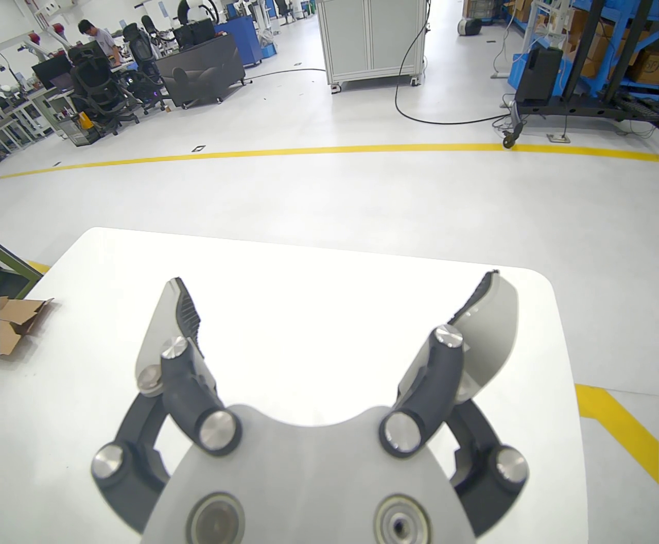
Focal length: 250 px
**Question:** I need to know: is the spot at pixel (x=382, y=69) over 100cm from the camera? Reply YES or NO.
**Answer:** YES

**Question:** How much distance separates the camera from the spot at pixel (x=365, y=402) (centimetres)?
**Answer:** 28.2cm

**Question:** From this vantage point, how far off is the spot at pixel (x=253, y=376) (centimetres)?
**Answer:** 32.7cm

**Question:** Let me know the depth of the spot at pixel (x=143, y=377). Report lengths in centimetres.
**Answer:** 7.6cm

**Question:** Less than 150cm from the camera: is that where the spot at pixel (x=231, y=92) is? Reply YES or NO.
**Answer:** NO

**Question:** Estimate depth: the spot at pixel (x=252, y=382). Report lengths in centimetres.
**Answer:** 32.3cm

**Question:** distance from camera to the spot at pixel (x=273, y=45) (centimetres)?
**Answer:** 385.5cm

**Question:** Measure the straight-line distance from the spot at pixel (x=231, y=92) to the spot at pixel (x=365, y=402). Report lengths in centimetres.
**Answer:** 391.0cm

